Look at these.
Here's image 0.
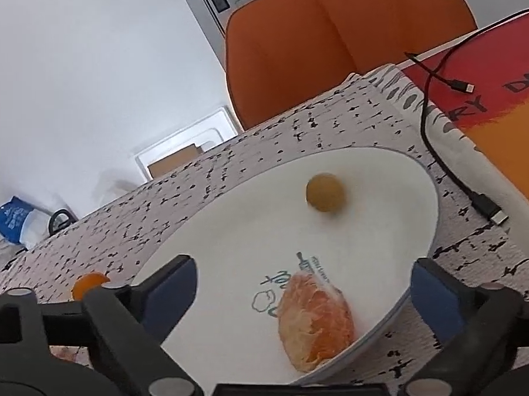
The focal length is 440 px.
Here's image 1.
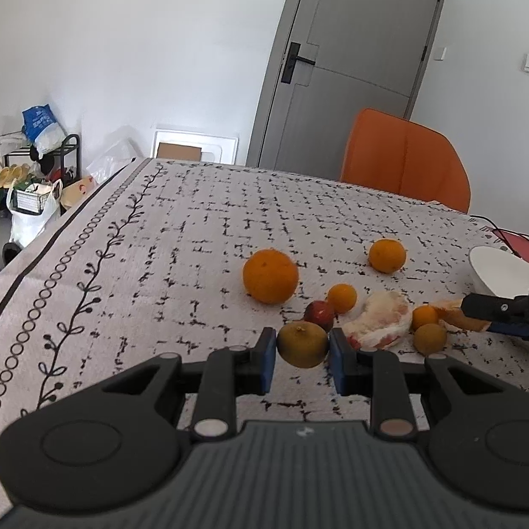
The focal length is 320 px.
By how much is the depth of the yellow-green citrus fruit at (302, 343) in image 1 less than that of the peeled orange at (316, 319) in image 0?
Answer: 0.057 metres
